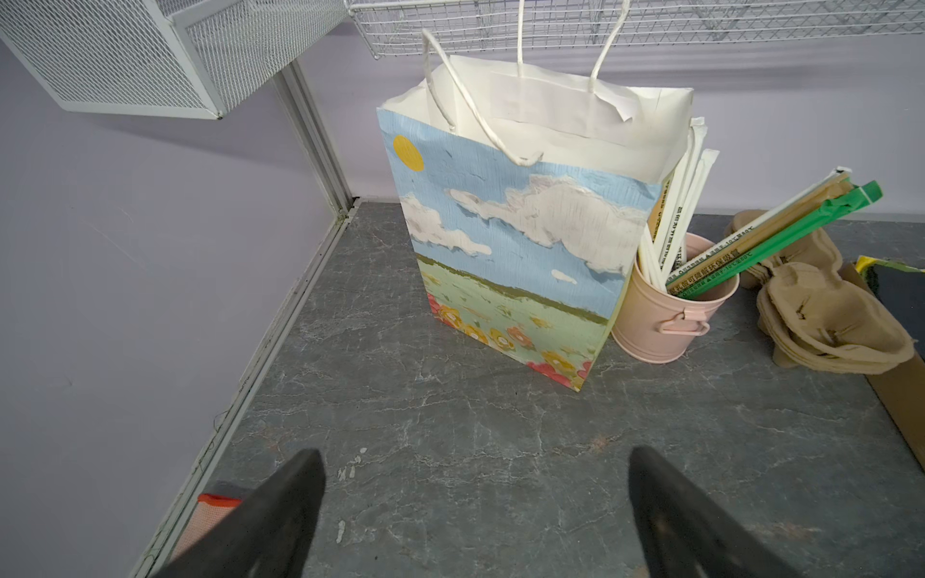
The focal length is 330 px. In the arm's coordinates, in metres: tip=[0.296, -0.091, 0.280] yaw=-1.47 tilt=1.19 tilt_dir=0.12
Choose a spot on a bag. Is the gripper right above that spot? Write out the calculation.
Bag: at (550, 233)
Where the gripper would land: (484, 553)
Gap right in the image ~ 0.059 m
Gap up in the image ~ 0.154 m
Image right, in the arm's axes = (cos(yaw), sin(yaw)) = (cos(-1.47), sin(-1.47)) = (0.101, -0.995)
Image up, in the arm's axes = (-sin(yaw), cos(yaw)) = (0.995, 0.101)
Move = gap right * image right + gap up * image up = 0.059 * (0.101, -0.995) + 0.154 * (0.995, 0.101) = (0.159, -0.043) m
New position = tip + move = (0.296, -0.091) + (0.159, -0.043) = (0.455, -0.134) m
Length of the move = sqrt(0.159**2 + (-0.043)**2) = 0.165 m
Lined up (within 0.02 m)? 0.165 >= 0.02, so no
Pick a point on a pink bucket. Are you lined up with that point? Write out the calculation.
Pink bucket: at (660, 321)
Where the gripper would land: (484, 553)
Gap right in the image ~ 0.191 m
Gap up in the image ~ 0.168 m
Image right, in the arm's axes = (cos(yaw), sin(yaw)) = (cos(-1.47), sin(-1.47)) = (0.101, -0.995)
Image up, in the arm's axes = (-sin(yaw), cos(yaw)) = (0.995, 0.101)
Move = gap right * image right + gap up * image up = 0.191 * (0.101, -0.995) + 0.168 * (0.995, 0.101) = (0.186, -0.173) m
New position = tip + move = (0.296, -0.091) + (0.186, -0.173) = (0.482, -0.264) m
Length of the move = sqrt(0.186**2 + (-0.173)**2) = 0.254 m
Lined up (within 0.02 m)? 0.254 >= 0.02, so no
